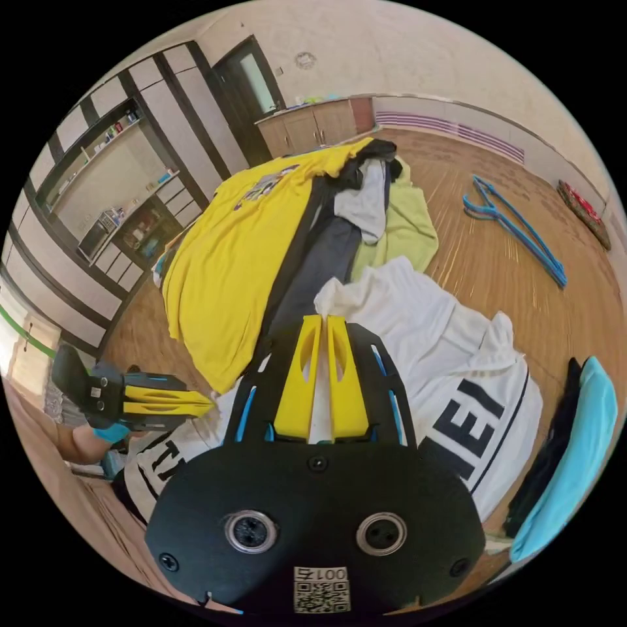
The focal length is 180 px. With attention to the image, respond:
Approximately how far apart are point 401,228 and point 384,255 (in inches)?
3.55

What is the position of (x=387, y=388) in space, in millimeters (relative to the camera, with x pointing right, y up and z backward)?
(31, -30, -71)

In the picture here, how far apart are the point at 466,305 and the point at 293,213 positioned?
367 mm

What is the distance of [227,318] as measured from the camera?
304mm

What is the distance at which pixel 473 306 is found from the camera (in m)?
0.24

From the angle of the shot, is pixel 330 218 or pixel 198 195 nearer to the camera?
pixel 330 218

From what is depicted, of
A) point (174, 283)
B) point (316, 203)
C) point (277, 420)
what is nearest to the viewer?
point (277, 420)

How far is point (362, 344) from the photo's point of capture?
93 millimetres

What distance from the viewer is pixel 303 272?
0.31 metres

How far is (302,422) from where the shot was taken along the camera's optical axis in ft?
0.20

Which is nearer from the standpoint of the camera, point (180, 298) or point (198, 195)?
point (180, 298)

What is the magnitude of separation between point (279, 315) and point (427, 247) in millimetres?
308

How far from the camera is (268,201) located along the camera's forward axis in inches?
15.45

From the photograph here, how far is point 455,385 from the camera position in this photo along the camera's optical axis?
0.623ft

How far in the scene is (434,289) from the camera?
255 mm

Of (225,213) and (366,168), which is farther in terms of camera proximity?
(225,213)

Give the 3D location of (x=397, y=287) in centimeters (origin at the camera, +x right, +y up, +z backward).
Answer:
(12.4, 4.6, -25.6)

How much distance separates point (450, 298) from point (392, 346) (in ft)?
0.44

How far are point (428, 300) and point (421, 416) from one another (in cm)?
16.7

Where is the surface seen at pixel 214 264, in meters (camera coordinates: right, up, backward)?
(-0.219, 0.116, -0.356)

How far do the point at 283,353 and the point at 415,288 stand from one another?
25.0 cm

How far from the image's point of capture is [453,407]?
178 millimetres

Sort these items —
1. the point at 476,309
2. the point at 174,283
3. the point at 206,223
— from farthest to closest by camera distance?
the point at 206,223 > the point at 174,283 > the point at 476,309
